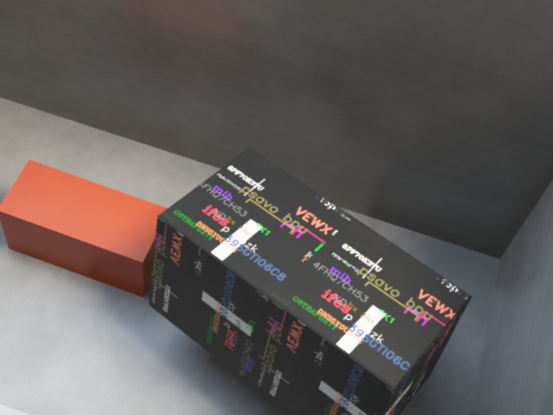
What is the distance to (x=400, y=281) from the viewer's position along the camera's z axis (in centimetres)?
38.3

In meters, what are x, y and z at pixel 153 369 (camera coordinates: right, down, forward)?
(-0.064, 0.084, 0.457)

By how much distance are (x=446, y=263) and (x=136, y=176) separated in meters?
0.189

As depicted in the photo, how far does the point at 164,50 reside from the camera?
458mm

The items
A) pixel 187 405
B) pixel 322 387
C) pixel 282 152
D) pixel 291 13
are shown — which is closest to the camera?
pixel 322 387

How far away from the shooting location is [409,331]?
14.36 inches

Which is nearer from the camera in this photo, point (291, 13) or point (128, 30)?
point (291, 13)

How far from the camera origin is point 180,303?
0.414m

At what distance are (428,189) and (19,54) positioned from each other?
243 mm

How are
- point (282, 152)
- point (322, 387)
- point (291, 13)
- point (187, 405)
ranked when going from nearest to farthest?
point (322, 387)
point (291, 13)
point (187, 405)
point (282, 152)

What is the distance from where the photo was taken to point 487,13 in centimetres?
37.5

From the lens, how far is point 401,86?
42.6 cm

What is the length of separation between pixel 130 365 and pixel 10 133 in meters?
0.167

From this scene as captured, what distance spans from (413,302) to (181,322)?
0.378ft

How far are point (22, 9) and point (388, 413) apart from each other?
28.1cm

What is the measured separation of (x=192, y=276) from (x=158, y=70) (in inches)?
5.24

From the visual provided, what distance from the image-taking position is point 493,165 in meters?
0.452

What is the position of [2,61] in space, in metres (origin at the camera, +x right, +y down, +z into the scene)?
(-0.159, -0.085, 0.510)

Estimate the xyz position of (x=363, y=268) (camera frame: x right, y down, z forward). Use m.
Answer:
(0.038, 0.027, 0.384)

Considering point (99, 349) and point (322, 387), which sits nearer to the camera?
point (322, 387)

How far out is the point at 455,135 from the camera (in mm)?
442

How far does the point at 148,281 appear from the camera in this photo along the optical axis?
47.4cm
